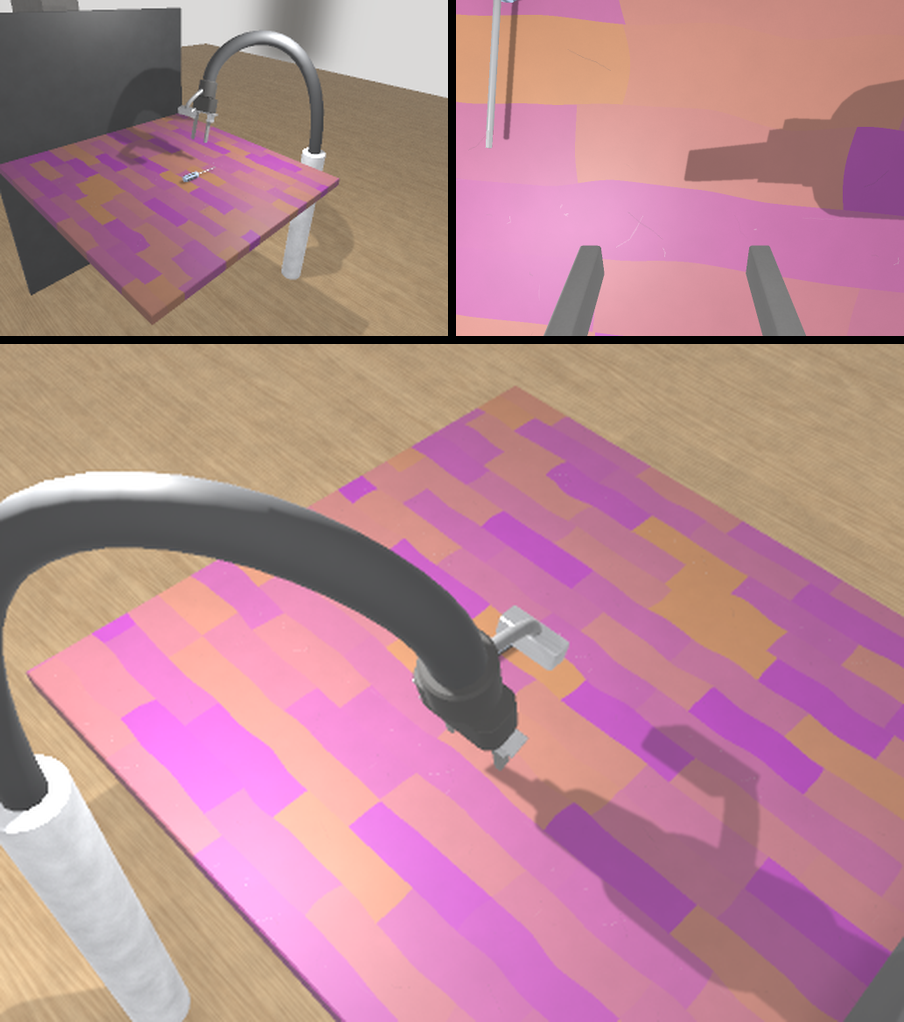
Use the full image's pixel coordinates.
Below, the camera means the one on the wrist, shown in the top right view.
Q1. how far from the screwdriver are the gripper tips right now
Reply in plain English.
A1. 14.1 centimetres.

